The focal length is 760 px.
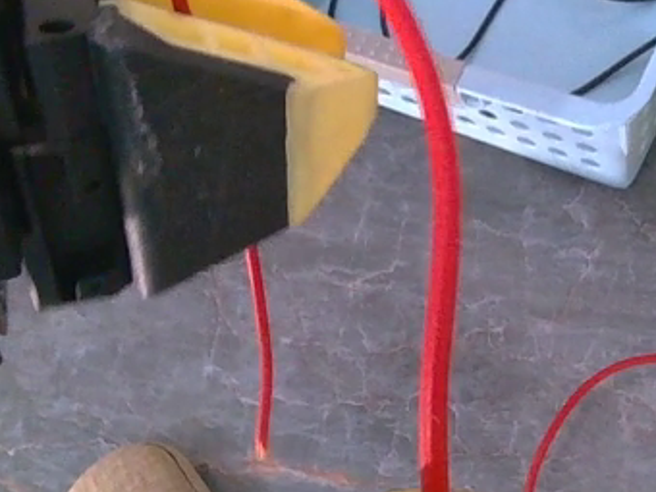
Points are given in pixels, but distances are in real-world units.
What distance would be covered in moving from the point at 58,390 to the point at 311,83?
0.923 ft

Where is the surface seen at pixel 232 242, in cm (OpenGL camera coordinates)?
(-2.0, 0.1, -17.1)

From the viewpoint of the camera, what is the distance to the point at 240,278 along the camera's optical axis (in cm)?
37.1

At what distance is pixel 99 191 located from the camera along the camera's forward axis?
15.9 cm

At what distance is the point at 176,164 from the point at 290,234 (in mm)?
215

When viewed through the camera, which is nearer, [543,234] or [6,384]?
[543,234]

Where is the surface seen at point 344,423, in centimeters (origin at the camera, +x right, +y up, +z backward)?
(0.8, -7.6, -32.6)

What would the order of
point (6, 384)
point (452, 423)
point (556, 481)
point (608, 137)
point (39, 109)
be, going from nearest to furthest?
point (39, 109) → point (608, 137) → point (556, 481) → point (452, 423) → point (6, 384)

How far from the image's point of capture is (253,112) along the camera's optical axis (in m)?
0.154

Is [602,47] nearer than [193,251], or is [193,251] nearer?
[193,251]

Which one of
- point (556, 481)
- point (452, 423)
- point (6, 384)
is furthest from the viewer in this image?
point (6, 384)

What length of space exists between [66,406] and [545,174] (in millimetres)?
252

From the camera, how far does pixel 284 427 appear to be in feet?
1.104

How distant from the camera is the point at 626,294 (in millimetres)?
297

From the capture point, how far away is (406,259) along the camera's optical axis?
0.341m

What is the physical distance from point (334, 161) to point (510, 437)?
0.173m

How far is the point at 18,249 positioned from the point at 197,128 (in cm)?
3.9

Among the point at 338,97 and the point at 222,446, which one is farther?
the point at 222,446

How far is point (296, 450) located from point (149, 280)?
0.600 feet

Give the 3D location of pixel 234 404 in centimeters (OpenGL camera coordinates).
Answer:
(-4.1, -7.1, -35.0)

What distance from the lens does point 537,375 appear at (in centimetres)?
30.1

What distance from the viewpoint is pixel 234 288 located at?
370 mm

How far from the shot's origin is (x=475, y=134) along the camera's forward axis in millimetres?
337
